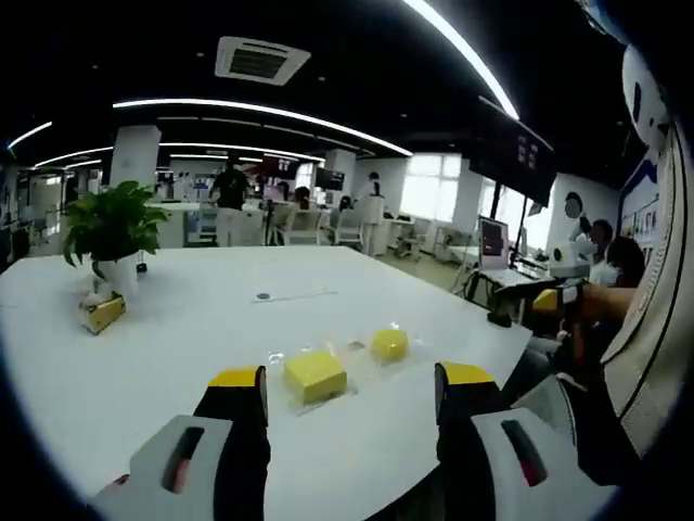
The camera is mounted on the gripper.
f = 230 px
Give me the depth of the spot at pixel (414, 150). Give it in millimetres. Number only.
5468

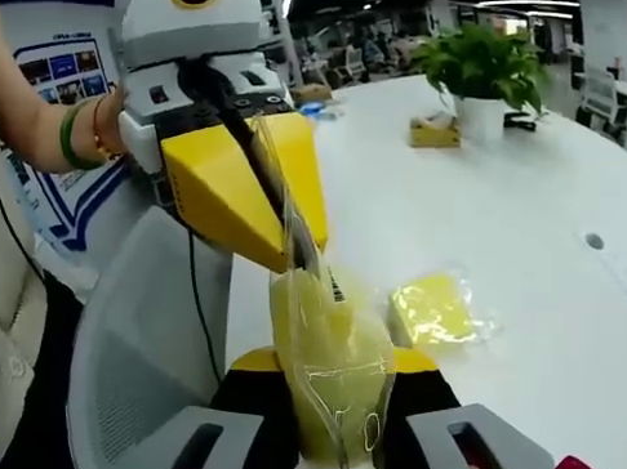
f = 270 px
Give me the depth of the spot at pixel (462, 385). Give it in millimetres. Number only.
220

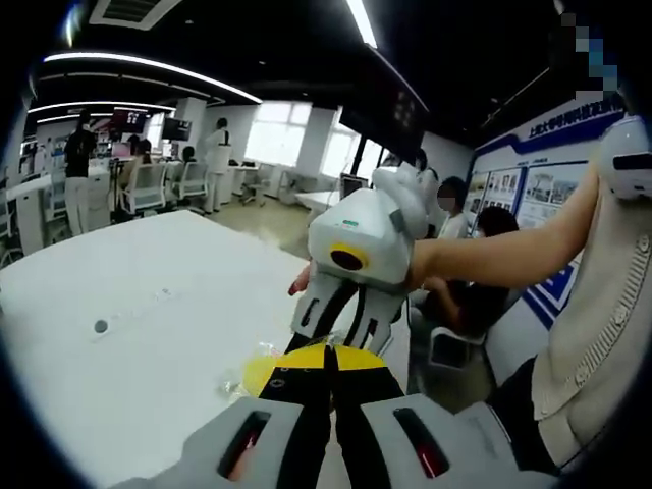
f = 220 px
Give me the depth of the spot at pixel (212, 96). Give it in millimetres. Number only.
4340

